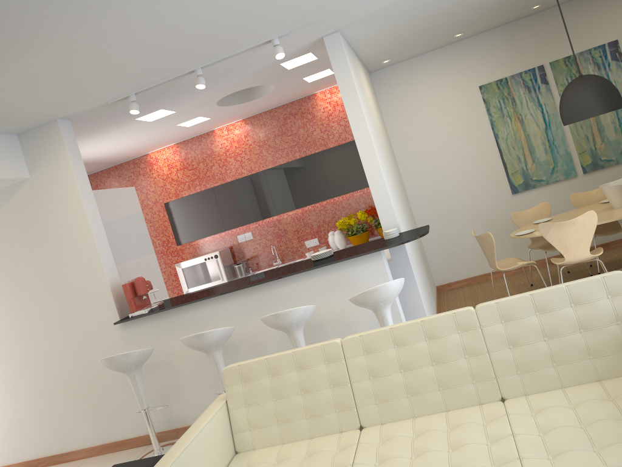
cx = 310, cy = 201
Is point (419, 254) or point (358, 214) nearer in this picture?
point (419, 254)

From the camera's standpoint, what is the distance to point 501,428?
2567 millimetres

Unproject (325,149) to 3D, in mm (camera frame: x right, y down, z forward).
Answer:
(202, -704, 7311)

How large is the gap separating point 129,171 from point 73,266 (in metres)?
3.48

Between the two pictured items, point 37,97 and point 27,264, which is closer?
point 37,97

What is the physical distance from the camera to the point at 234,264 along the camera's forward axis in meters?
7.79

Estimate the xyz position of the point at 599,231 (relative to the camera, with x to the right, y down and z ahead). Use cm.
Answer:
(325, 34, 606)

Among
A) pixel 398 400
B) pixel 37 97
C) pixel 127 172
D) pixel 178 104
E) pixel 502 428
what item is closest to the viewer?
pixel 502 428

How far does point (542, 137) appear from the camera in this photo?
275 inches

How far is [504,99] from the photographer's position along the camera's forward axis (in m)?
7.07

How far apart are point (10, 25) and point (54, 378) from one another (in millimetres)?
3628

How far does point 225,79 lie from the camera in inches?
218

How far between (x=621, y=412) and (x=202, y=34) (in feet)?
11.6

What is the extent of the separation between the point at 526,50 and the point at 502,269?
312 centimetres

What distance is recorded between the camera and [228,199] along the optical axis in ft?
25.2

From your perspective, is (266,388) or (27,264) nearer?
(266,388)

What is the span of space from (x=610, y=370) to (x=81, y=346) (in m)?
4.50

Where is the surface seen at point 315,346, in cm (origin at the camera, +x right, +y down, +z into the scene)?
(3, 85, 318)

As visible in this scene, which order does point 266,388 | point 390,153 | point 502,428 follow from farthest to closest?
point 390,153 > point 266,388 > point 502,428

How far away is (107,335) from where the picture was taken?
5.10 meters

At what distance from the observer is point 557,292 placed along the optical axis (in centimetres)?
285

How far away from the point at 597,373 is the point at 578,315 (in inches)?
11.6

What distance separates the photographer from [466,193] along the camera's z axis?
23.9 ft
